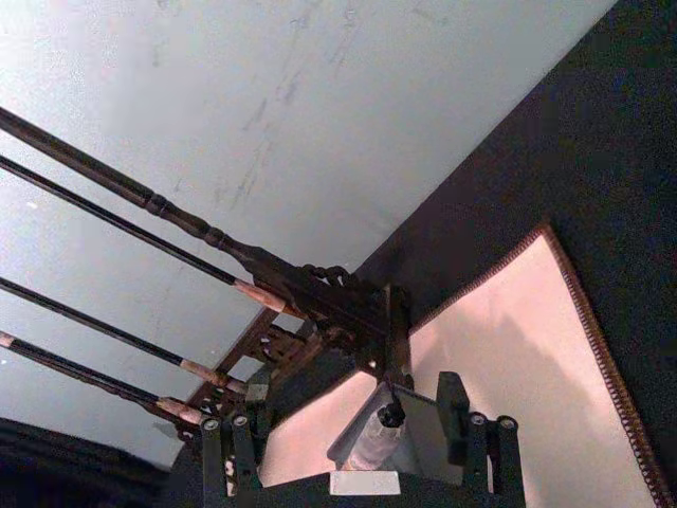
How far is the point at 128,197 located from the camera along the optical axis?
25.5 centimetres

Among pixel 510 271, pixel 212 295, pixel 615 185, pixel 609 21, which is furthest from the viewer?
pixel 212 295

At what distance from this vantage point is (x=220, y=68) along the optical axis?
1.187 feet

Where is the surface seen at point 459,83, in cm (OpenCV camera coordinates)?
(10.4, -14.4, 34.8)

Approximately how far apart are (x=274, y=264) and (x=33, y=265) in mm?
462

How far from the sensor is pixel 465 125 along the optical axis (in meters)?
0.371

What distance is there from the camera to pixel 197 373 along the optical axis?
355 millimetres

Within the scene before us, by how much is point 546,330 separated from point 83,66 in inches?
16.80

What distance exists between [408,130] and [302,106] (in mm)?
100

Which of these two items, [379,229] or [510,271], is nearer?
[510,271]

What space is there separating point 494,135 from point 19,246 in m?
0.586

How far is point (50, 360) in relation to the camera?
1.233 ft

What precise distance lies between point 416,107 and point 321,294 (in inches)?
7.54

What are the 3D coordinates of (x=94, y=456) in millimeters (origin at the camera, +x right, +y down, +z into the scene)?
(-550, 461, 940)

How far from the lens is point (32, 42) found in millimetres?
364

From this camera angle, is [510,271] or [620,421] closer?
[620,421]

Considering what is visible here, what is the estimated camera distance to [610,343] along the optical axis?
0.182 metres

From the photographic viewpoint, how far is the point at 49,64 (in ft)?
1.230

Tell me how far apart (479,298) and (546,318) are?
0.055 m

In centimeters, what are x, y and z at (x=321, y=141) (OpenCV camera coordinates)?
(-1.4, -10.8, 39.7)

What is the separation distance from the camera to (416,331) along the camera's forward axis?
0.314 meters

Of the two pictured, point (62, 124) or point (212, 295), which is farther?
point (212, 295)

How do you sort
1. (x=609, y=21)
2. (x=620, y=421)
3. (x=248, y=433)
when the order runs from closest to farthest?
(x=248, y=433) < (x=620, y=421) < (x=609, y=21)
